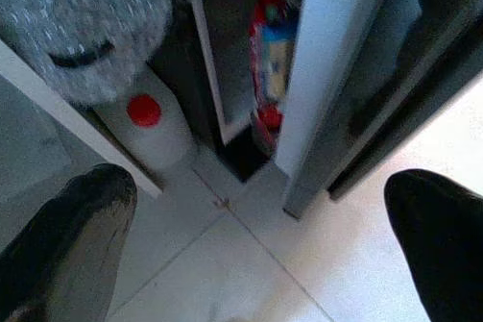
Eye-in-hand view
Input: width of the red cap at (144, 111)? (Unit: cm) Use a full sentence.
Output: The red cap at (144, 111) measures 5.2 cm across.
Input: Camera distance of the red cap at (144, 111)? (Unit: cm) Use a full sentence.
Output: The distance from the camera to the red cap at (144, 111) is 54.6 cm.
